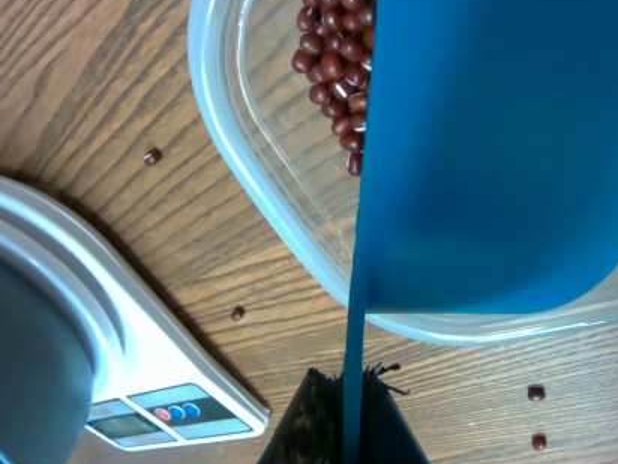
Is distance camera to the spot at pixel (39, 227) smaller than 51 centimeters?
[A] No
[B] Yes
[B] Yes

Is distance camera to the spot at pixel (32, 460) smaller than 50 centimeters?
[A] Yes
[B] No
[A] Yes

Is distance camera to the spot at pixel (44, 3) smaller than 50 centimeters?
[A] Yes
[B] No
[A] Yes

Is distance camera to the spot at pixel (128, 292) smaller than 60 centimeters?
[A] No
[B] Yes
[B] Yes

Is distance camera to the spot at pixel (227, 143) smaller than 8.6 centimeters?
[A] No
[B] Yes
[A] No

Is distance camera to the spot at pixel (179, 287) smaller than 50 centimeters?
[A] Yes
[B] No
[A] Yes

